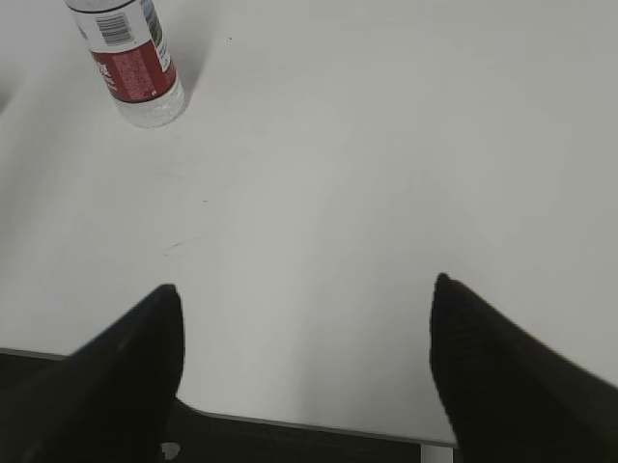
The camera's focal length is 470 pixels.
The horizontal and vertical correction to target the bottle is 0.134 metres left and 0.027 metres up.
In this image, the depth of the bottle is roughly 0.388 metres.
